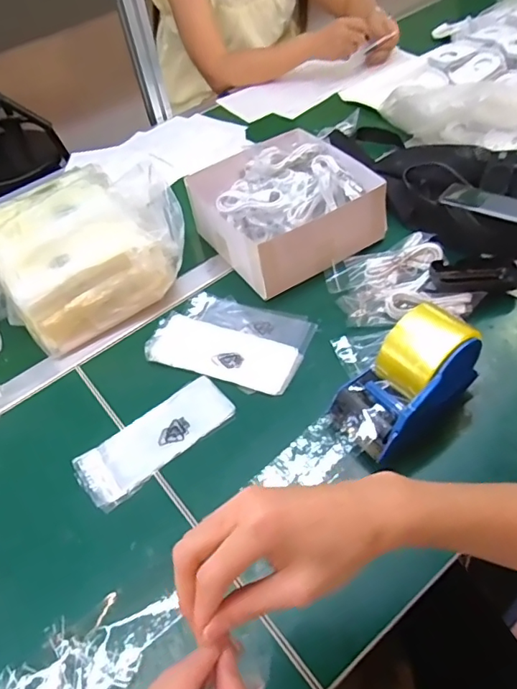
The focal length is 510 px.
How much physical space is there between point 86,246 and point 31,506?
0.304m

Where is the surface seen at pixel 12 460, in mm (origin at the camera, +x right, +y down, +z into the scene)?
(-270, 127, 565)

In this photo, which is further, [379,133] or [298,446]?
[379,133]

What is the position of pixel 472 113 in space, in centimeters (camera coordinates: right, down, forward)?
(33.2, -35.7, 79.6)

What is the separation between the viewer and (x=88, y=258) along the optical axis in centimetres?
62.0

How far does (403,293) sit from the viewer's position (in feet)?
2.011

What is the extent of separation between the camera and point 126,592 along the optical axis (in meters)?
0.464

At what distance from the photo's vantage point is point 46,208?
66.9 centimetres

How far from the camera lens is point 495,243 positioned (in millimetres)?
671

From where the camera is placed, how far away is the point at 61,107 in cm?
186.0

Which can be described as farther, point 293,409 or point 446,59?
point 446,59

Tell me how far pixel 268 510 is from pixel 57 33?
6.390ft

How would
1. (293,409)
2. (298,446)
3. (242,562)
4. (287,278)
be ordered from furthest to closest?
(287,278) > (293,409) > (298,446) > (242,562)

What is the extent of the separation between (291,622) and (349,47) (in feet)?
3.438

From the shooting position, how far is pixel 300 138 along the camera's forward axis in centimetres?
77.8

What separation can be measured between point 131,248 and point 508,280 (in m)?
0.464

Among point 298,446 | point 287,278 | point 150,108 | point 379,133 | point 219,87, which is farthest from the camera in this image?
point 219,87

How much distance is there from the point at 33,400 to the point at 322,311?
14.65 inches

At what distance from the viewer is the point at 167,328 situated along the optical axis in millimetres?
655

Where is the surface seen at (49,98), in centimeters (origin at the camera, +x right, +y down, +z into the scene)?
(-74.2, -87.5, 183.1)

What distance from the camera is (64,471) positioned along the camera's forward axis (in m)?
0.545

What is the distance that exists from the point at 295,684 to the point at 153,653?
120 millimetres

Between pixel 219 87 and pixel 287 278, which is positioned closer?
pixel 287 278
